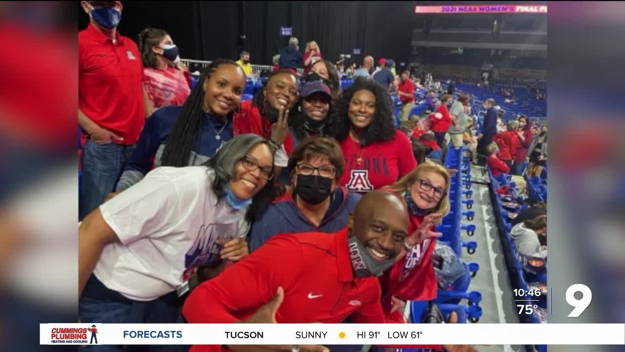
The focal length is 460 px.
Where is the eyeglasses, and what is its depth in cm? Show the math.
Location: (319, 169)
Edges: (297, 168), (336, 171)
Apparent span = √((336 − 297)² + (171 − 168)²) = 39 px
True span ≈ 13.5 cm
Distance from the camera = focal length × true span ÷ apparent span = 460 × 13.5 ÷ 39 = 159.2 cm
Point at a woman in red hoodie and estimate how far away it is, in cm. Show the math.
Location: (421, 239)
Edges: (400, 317), (432, 163)
Apparent span = √((432 − 400)² + (317 − 163)²) = 157 px
True span ≈ 59.6 cm
Distance from the camera = focal length × true span ÷ apparent span = 460 × 59.6 ÷ 157 = 174.6 cm
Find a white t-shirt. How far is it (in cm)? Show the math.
Location: (164, 231)
Edges: (104, 283), (213, 178)
Apparent span = √((213 − 104)² + (283 − 178)²) = 151 px
True span ≈ 49.3 cm
Distance from the camera = focal length × true span ÷ apparent span = 460 × 49.3 ÷ 151 = 150.2 cm
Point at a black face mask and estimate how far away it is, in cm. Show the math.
Location: (313, 188)
Edges: (295, 187), (331, 190)
Apparent span = √((331 − 295)² + (190 − 187)²) = 36 px
True span ≈ 12.5 cm
Distance from the camera = focal length × true span ÷ apparent span = 460 × 12.5 ÷ 36 = 159.7 cm
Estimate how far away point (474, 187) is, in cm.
224.0
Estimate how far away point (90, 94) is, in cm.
172.9
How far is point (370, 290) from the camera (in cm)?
155.5
